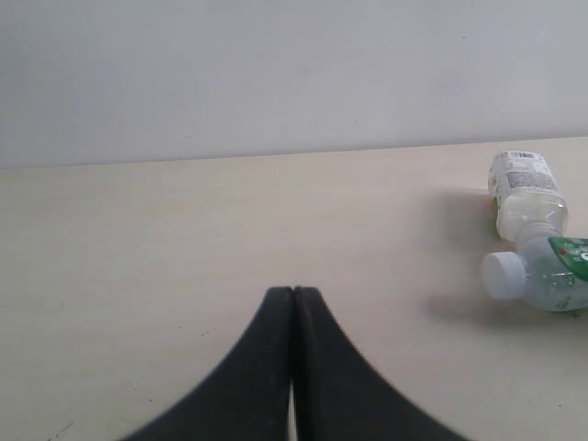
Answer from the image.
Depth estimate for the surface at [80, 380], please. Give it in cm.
About 34.2 centimeters from the camera.
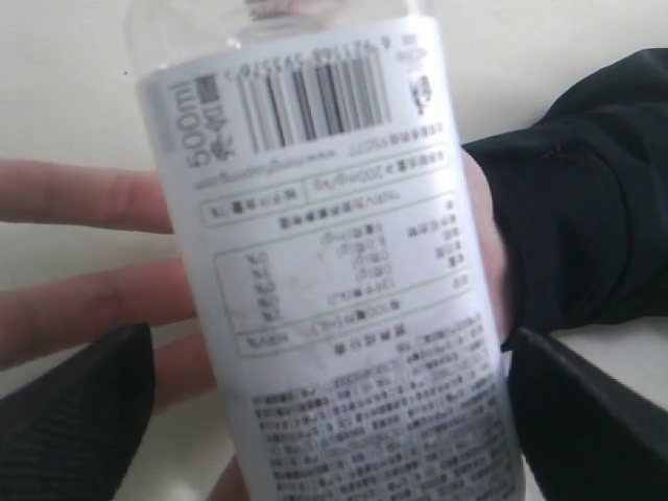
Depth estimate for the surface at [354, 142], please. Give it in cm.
About 8.1 centimeters from the camera.
